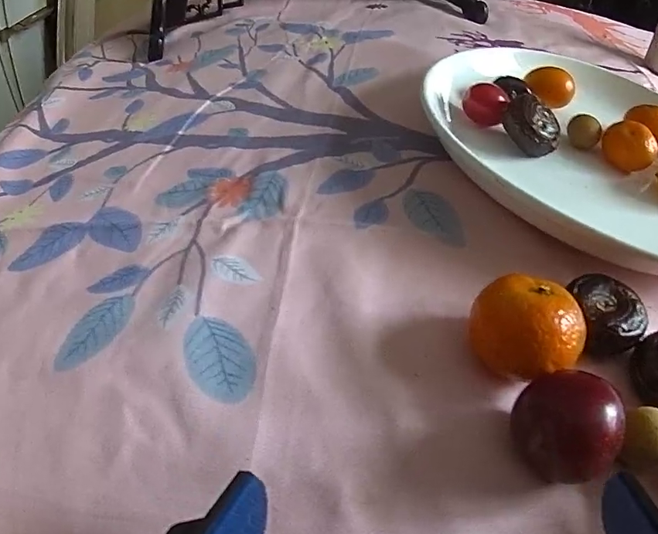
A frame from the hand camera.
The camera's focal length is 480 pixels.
Distance (the surface at [473, 55], the round dark-red plum at [568, 426]) (centimeters): 29
depth reading for the surface at [473, 55] (centimeters): 32
the round dark-red plum at [568, 426] camera depth (centimeters): 13
